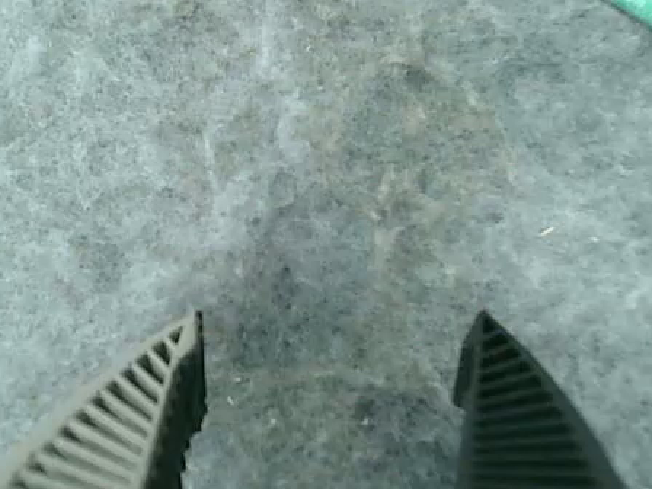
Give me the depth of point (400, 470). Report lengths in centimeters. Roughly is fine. Around 14 centimeters.
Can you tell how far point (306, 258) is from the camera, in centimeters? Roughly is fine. It's 14 centimeters away.
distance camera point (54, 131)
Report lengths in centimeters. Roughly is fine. That's 15 centimeters.
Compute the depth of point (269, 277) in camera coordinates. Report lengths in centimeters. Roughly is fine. About 14 centimeters.
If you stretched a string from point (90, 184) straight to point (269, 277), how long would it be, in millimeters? 46 millimeters or so.
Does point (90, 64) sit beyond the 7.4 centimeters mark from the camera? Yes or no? Yes.
